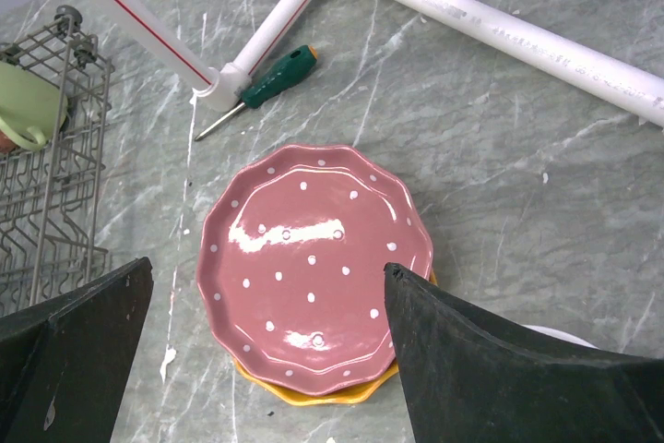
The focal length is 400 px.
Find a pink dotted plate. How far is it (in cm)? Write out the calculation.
Position in the image: (312, 221)
Edge pixels: (261, 379), (357, 152)
Size in the image = √((357 - 261)² + (379 - 152)²) = 246 px
True size ≈ 19.5 cm
Depth = focal length · true size / size in the image = 400 · 19.5 / 246 = 31.7 cm
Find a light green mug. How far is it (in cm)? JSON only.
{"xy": [16, 99], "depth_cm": 50.3}
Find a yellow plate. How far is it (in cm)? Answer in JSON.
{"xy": [349, 396], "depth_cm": 29.2}
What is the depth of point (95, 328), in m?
0.105
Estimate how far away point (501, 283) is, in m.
0.295
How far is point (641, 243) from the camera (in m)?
0.267
